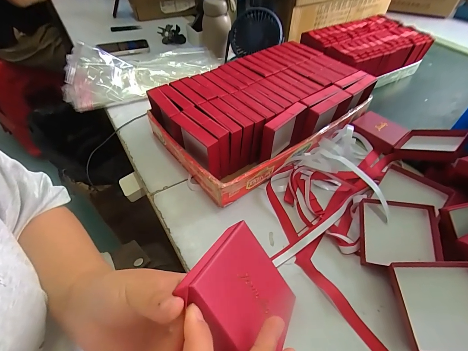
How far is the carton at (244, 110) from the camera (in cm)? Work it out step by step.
Edge pixels: (205, 192), (373, 76)
Actual size ≈ 40.3 cm
Size in pixels = √((373 − 205)² + (192 − 76)²) = 204 px
Focal length ≈ 250 px
Distance = focal length × actual size / size in pixels = 250 × 40.3 / 204 = 49.4 cm
